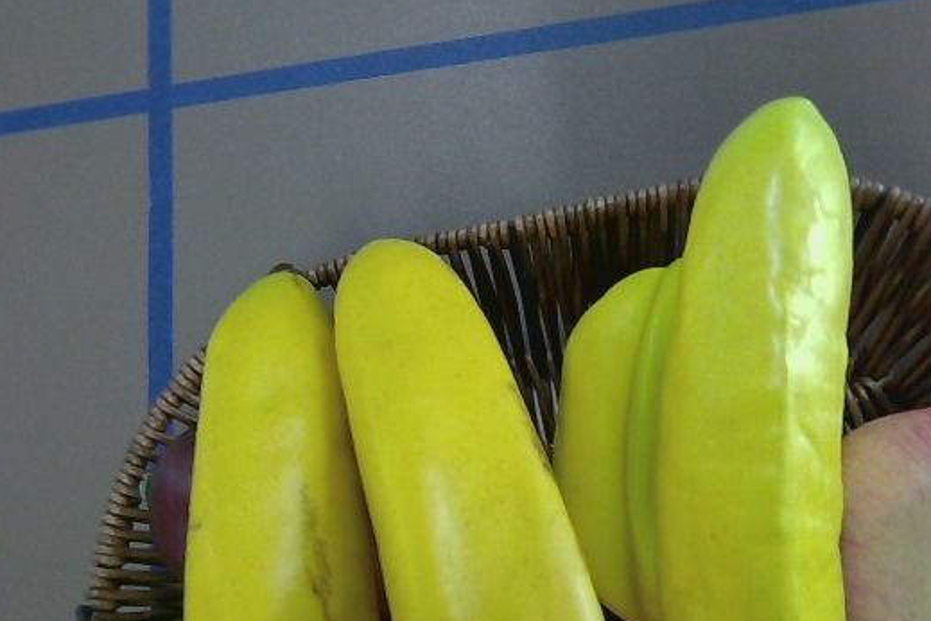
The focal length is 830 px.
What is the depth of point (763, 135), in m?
0.19
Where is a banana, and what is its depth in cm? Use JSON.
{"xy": [497, 620], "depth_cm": 11.7}
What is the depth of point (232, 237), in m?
0.31
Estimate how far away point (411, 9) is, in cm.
31.7
